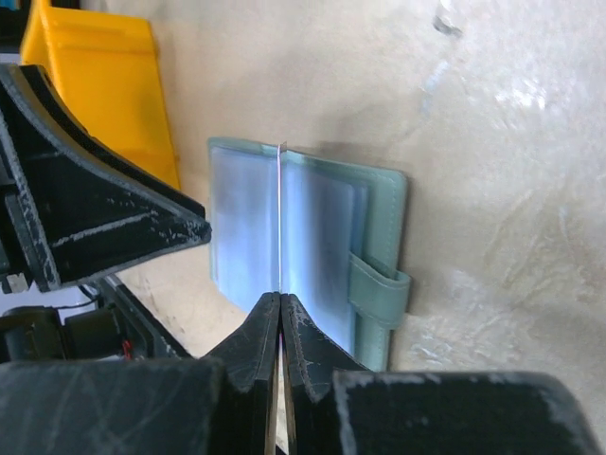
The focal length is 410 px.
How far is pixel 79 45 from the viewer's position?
28.0 centimetres

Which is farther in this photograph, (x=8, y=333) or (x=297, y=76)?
(x=8, y=333)

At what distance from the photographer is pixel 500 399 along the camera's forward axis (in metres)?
0.032

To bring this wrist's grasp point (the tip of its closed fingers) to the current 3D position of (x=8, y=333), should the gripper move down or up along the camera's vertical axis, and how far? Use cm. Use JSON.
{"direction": "down", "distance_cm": 8.4}

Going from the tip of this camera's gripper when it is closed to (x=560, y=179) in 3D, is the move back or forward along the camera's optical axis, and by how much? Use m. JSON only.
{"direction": "back", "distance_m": 0.022}

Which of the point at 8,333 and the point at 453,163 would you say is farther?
the point at 8,333

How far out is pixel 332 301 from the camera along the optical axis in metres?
0.203

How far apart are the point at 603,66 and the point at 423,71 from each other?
0.056 metres

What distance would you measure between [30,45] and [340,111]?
29.5 cm

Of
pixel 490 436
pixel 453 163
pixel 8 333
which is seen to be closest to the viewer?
pixel 490 436

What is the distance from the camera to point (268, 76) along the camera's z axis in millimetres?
222

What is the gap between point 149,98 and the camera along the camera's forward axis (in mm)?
320

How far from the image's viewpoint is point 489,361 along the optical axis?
152 mm

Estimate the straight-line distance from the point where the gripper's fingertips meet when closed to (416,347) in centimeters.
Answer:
6.7

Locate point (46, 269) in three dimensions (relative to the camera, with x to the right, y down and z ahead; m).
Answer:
(-0.117, 0.019, 0.182)

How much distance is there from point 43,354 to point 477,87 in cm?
48.2

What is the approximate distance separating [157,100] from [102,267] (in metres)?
0.176

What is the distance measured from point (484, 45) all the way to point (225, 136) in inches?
6.69

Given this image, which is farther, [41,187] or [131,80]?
[131,80]

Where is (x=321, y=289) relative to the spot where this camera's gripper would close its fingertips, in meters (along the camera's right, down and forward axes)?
(0.017, 0.003, 0.060)

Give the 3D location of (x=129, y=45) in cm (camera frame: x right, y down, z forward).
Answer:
(-13.2, -13.7, 30.6)

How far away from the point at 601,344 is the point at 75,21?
34.4 centimetres

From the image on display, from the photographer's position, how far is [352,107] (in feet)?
0.595

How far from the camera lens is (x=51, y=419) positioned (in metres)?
0.030

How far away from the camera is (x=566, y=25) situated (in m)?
0.118

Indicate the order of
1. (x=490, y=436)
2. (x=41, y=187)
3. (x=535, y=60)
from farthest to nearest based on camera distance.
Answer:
(x=41, y=187) → (x=535, y=60) → (x=490, y=436)

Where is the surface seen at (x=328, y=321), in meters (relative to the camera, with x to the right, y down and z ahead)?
(0.012, 0.048, 0.208)
